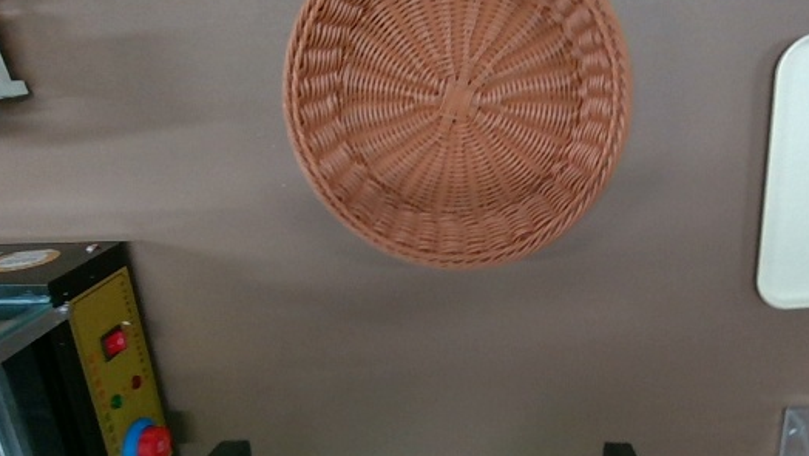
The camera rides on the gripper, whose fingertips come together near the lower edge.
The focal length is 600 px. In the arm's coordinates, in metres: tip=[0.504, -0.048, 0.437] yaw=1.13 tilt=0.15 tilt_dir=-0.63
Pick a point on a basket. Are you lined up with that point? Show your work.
Basket: pixel (457, 70)
Where the gripper would land: (473, 175)
Error right in the image ~ -0.014 m
Error up in the image ~ 0.095 m
Image right, in the arm's axes = (cos(yaw), sin(yaw)) = (cos(1.13), sin(1.13)) = (0.427, 0.904)
Image up, in the arm's axes = (-sin(yaw), cos(yaw)) = (-0.904, 0.427)
Move = error right * image right + error up * image up = -0.014 * (0.427, 0.904) + 0.095 * (-0.904, 0.427) = (-0.092, 0.028) m
Goal = tip + move = (0.504, -0.048) + (-0.092, 0.028) = (0.412, -0.020) m
Length of the move = sqrt((-0.092)**2 + 0.028**2) = 0.096 m
Lined up (within 0.02 m)? 0.096 >= 0.02, so no
